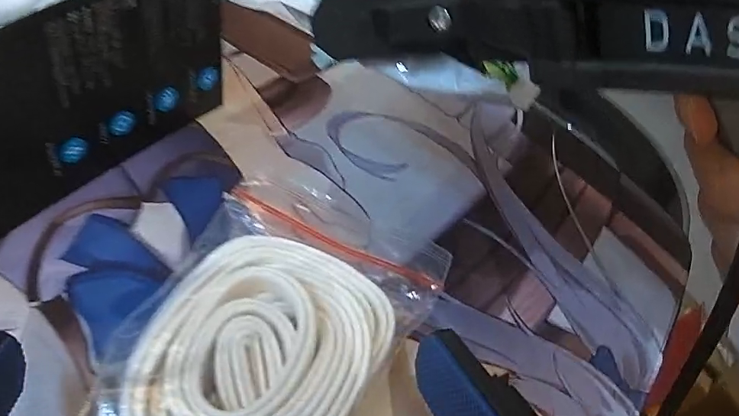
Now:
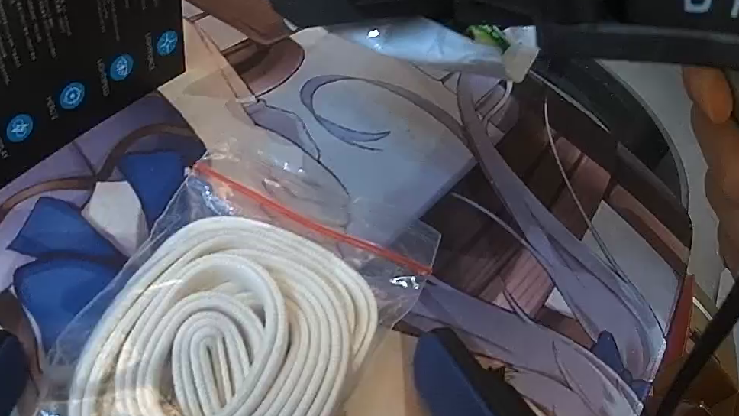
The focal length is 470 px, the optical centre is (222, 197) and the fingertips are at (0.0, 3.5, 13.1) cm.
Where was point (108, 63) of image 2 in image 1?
[155, 95]
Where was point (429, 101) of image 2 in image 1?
[444, 136]
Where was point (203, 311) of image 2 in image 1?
[243, 315]
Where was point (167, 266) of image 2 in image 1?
[212, 276]
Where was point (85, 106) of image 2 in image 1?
[133, 133]
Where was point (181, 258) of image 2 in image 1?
[224, 269]
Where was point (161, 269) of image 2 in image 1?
[206, 278]
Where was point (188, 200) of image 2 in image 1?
[227, 221]
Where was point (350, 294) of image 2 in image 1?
[372, 305]
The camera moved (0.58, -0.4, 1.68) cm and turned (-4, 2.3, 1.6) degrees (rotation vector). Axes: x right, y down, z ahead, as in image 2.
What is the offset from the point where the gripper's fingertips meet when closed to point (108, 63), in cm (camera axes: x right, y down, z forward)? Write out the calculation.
Match in image 1: (155, 95)
Lens distortion: too large to triangulate
Depth by eye ≈ 15.6 cm
Right of the camera ≈ -4.0 cm
Down from the camera ≈ -4.7 cm
From the fingertips = (right, down, depth) - fingertips = (-4.0, -4.7, 15.6) - (0.0, 3.5, 13.1) = (-4.0, -8.2, 2.5) cm
Between the fingers? no
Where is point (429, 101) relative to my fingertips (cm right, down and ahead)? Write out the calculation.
Match in image 1: (444, 136)
Lens distortion: too large to triangulate
Depth by eye ≈ 18.2 cm
Right of the camera ≈ 8.8 cm
Down from the camera ≈ -4.0 cm
From the fingertips = (right, down, depth) - fingertips = (8.8, -4.0, 18.2) - (0.0, 3.5, 13.1) = (8.8, -7.5, 5.1) cm
Between the fingers? no
